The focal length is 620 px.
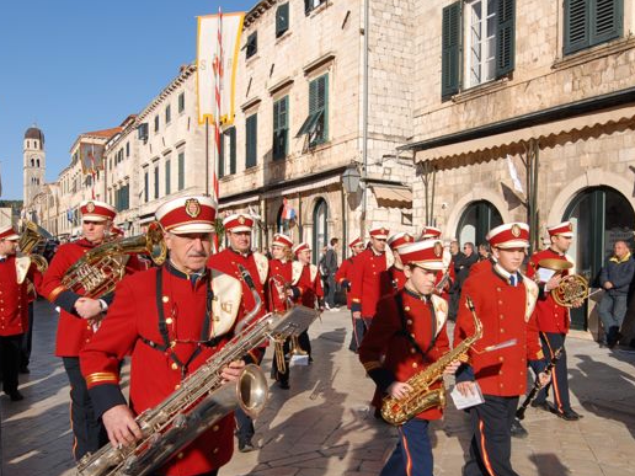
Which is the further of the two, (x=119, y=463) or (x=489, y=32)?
(x=489, y=32)

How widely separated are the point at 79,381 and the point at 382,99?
1523 centimetres

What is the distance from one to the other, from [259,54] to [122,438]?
24053mm

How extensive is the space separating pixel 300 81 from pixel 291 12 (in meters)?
2.74

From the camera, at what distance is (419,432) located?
142 inches

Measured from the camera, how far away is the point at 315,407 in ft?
23.4

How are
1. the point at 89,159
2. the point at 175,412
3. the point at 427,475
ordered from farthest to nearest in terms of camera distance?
the point at 89,159 > the point at 427,475 > the point at 175,412

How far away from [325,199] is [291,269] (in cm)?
1150

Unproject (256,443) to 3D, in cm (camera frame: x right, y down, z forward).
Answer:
(-57, 193, 574)

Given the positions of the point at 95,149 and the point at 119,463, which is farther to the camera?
the point at 95,149

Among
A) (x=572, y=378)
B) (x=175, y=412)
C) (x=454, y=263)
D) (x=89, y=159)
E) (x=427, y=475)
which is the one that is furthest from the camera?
(x=89, y=159)

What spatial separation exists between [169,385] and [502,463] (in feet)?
7.88

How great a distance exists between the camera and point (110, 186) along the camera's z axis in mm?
54482

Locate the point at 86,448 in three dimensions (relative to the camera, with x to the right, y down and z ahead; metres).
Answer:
(-1.87, 1.72, 5.10)

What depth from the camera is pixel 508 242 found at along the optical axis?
440 cm

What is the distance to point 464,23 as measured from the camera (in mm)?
14261

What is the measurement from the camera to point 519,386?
4205 mm

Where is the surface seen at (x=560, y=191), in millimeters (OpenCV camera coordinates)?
(4823, -928, 11963)

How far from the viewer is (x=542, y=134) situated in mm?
12025

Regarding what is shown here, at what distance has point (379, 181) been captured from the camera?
61.6 ft

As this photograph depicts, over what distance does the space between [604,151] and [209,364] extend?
10.5 metres

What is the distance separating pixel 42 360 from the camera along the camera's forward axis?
1055 centimetres

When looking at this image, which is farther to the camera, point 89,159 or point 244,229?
point 89,159
